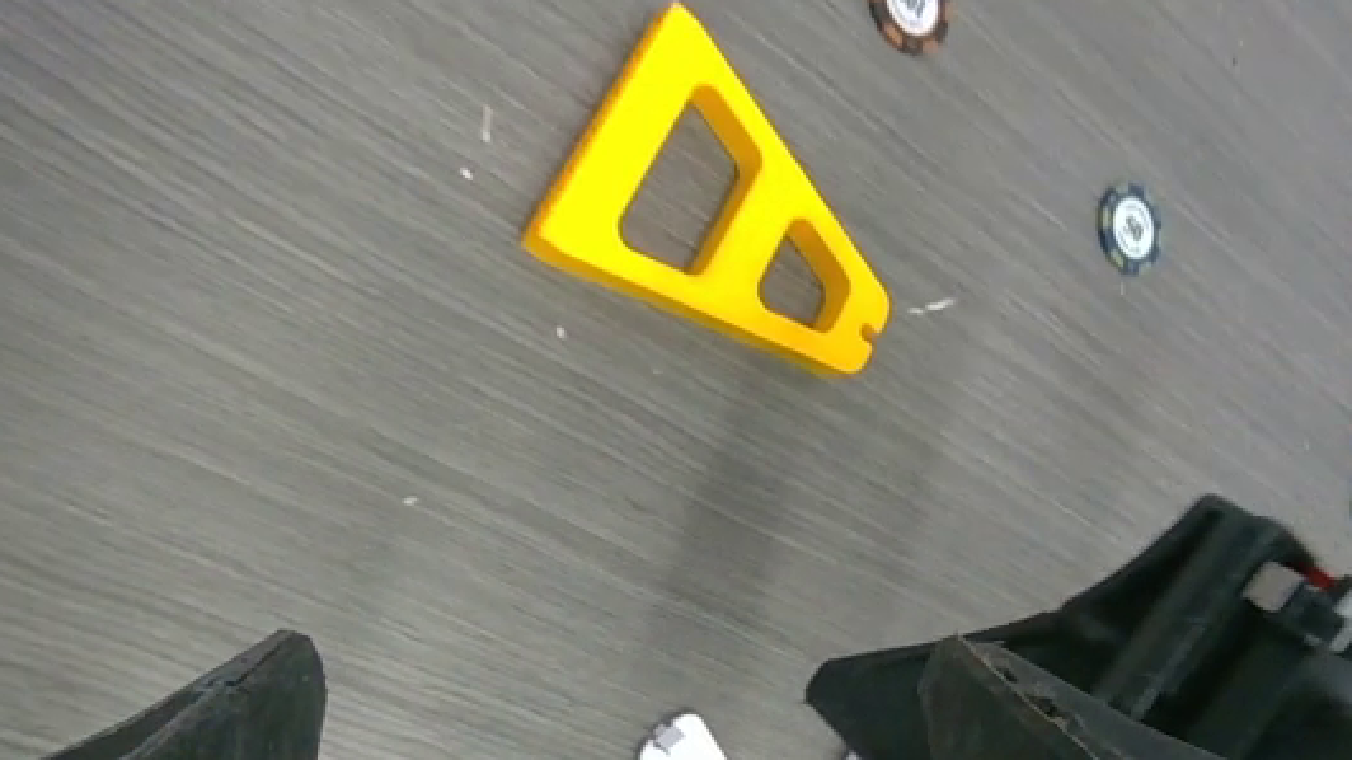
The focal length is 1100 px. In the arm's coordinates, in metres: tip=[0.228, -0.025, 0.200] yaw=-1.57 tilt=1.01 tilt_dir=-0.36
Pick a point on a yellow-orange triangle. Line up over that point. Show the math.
Yellow-orange triangle: at (674, 80)
Where the gripper would land: (321, 615)
Offset right in the image ~ 0.104 m
Offset up in the image ~ 0.171 m
Image right, in the arm's axes = (cos(yaw), sin(yaw)) = (cos(-1.57), sin(-1.57)) = (0.001, -1.000)
Image up, in the arm's axes = (-sin(yaw), cos(yaw)) = (1.000, 0.001)
Move = offset right * image right + offset up * image up = 0.104 * (0.001, -1.000) + 0.171 * (1.000, 0.001) = (0.171, -0.104) m
New position = tip + move = (0.228, -0.025) + (0.171, -0.104) = (0.399, -0.129) m
Distance to move = sqrt(0.171**2 + (-0.104)**2) = 0.200 m
Lined up before the move (within 0.02 m)? 0.200 >= 0.02, so no
